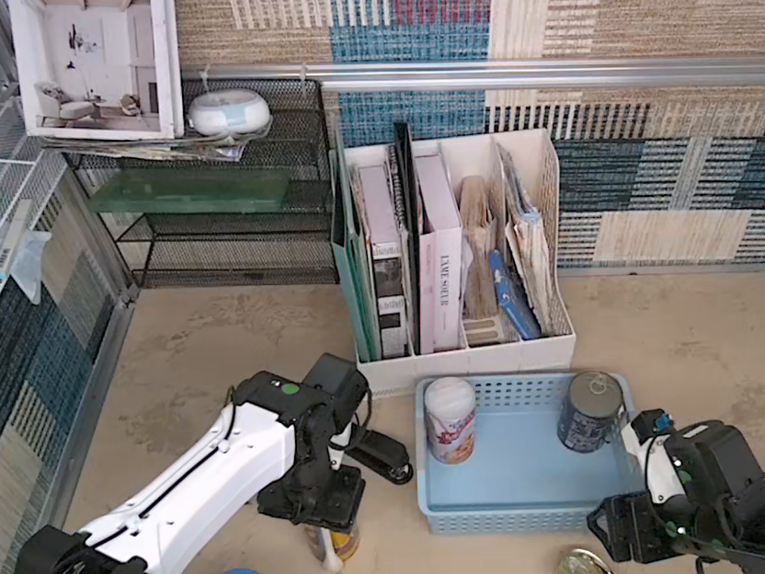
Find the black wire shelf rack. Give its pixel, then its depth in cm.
(245, 200), 95.7 cm
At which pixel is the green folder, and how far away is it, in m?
(348, 253), 0.843 m
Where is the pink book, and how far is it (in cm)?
(440, 318), 104.7 cm
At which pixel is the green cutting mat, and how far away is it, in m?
(234, 191), 1.031 m
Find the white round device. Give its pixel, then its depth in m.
(224, 110), 0.869 m
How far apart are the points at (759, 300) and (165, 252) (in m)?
1.035
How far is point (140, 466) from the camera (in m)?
1.009
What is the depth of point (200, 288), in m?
1.250
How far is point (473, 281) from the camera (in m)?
1.090
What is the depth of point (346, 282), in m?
0.882
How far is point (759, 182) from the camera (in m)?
1.140
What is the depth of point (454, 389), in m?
0.933
